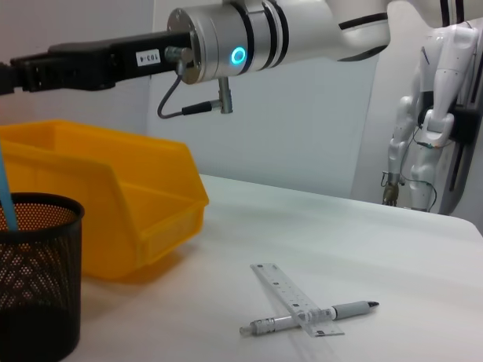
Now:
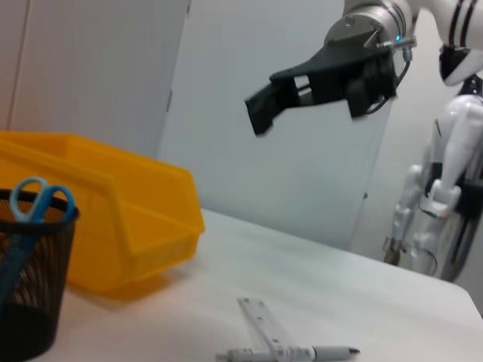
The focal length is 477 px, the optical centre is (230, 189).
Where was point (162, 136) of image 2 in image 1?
[149, 104]
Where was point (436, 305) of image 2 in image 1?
[445, 242]
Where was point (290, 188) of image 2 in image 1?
[286, 143]
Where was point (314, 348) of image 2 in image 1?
[334, 307]
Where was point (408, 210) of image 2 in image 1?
[403, 143]
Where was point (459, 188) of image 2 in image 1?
[451, 116]
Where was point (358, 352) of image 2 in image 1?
[377, 304]
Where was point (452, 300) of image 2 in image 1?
[460, 235]
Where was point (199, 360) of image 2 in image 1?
[224, 336]
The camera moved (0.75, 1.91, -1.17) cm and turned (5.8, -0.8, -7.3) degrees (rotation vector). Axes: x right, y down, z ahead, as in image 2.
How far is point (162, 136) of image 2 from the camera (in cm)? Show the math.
Match in image 1: (149, 104)
Lens distortion: small
With the camera's turn undone = (149, 104) rotated by (-5.8, 0.8, 7.3) degrees = (165, 144)
Shift in y = 144 - 136 = 8 px, too small to triangulate
Depth by eye ≈ 93.8 cm
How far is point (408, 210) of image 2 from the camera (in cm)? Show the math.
Match in image 1: (403, 143)
Lens distortion: small
With the camera's turn undone = (403, 143) rotated by (-5.8, 0.8, 7.3) degrees = (412, 214)
Shift in x = 412 - 408 = 4 px, too small to triangulate
Depth by eye ≈ 226.8 cm
